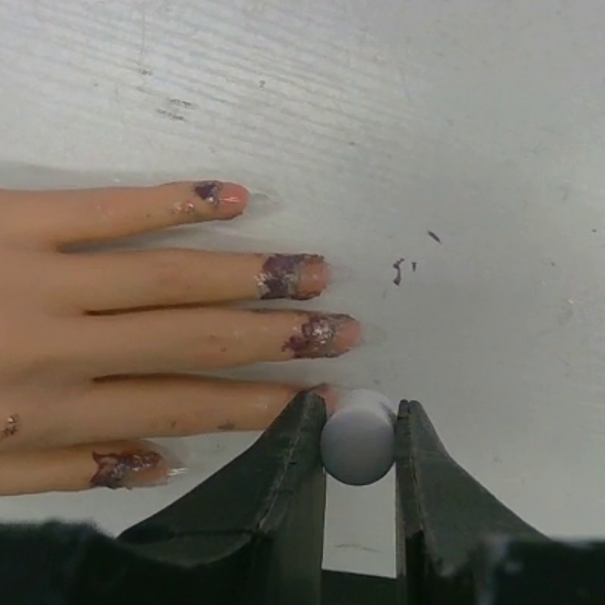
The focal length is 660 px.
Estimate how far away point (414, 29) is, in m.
0.20
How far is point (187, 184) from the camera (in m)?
0.18
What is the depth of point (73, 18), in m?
0.18
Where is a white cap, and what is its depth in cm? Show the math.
Position in the image: (358, 426)
Edge pixels: (355, 484), (359, 390)
Size in pixels = sqrt((359 - 355)**2 + (484 - 390)**2) = 94 px
Physical size ~ 1.8 cm
Depth = focal length * physical size / size in pixels = 660 * 1.8 / 94 = 12.6 cm
